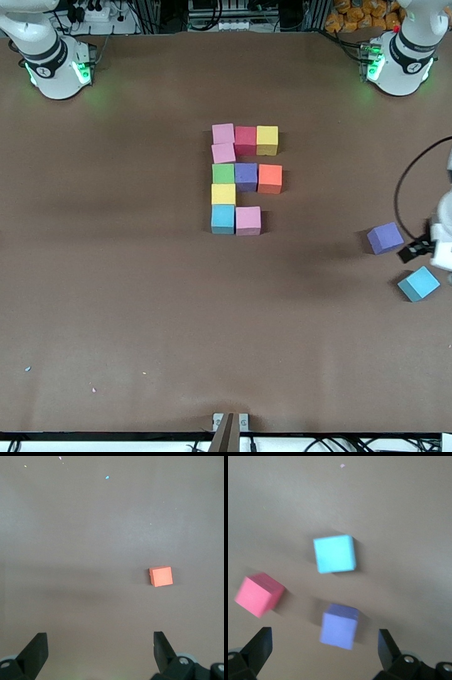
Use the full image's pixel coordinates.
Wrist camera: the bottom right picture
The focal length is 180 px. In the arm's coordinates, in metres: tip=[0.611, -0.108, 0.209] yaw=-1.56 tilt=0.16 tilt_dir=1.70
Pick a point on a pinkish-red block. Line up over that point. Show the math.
Pinkish-red block: pixel (258, 594)
Spot straight below the gripper: (348, 588)
Offset right in the picture: about -0.167 m
Offset up in the picture: about -0.001 m
Picture right, in the arm's axes = (cos(yaw), sin(yaw)) = (cos(-1.56), sin(-1.56)) = (0.011, -1.000)
Picture up, in the arm's axes = (-sin(yaw), cos(yaw)) = (1.000, 0.011)
Move = offset right * picture right + offset up * picture up = -0.167 * (0.011, -1.000) + (-0.001) * (1.000, 0.011) = (-0.003, 0.167) m
New position = tip + move = (0.611, -0.108) + (-0.003, 0.167) = (0.608, 0.059) m
Distance to move = sqrt((-0.003)^2 + 0.167^2) = 0.167 m
Lined up to begin with (within 0.02 m)? 0.167 >= 0.02, so no
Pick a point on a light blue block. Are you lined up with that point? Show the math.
Light blue block: pixel (334, 553)
Spot straight below the gripper: (348, 588)
Offset right in the picture: about -0.016 m
Offset up in the picture: about 0.074 m
Picture right, in the arm's axes = (cos(yaw), sin(yaw)) = (cos(-1.56), sin(-1.56)) = (0.011, -1.000)
Picture up, in the arm's axes = (-sin(yaw), cos(yaw)) = (1.000, 0.011)
Move = offset right * picture right + offset up * picture up = -0.016 * (0.011, -1.000) + 0.074 * (1.000, 0.011) = (0.074, 0.017) m
New position = tip + move = (0.611, -0.108) + (0.074, 0.017) = (0.685, -0.091) m
Distance to move = sqrt(0.074^2 + 0.017^2) = 0.076 m
Lined up (within 0.02 m)? 0.076 >= 0.02, so no
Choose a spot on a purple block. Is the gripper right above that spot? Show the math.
Purple block: pixel (339, 626)
Spot straight below the gripper: (348, 588)
Offset right in the picture: about -0.012 m
Offset up in the picture: about -0.057 m
Picture right, in the arm's axes = (cos(yaw), sin(yaw)) = (cos(-1.56), sin(-1.56)) = (0.011, -1.000)
Picture up, in the arm's axes = (-sin(yaw), cos(yaw)) = (1.000, 0.011)
Move = offset right * picture right + offset up * picture up = -0.012 * (0.011, -1.000) + (-0.057) * (1.000, 0.011) = (-0.057, 0.011) m
New position = tip + move = (0.611, -0.108) + (-0.057, 0.011) = (0.554, -0.097) m
Distance to move = sqrt((-0.057)^2 + 0.011^2) = 0.058 m
Lined up (within 0.02 m)? 0.058 >= 0.02, so no
